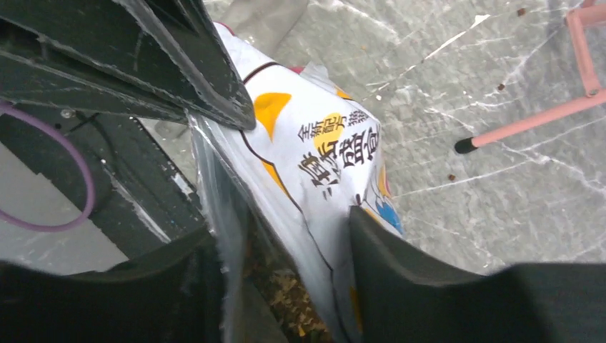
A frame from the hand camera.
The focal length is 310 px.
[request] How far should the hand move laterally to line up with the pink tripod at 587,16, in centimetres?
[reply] right 32.4cm
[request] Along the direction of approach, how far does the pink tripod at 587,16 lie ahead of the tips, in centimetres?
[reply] 28.0cm
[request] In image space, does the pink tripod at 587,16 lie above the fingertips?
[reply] yes
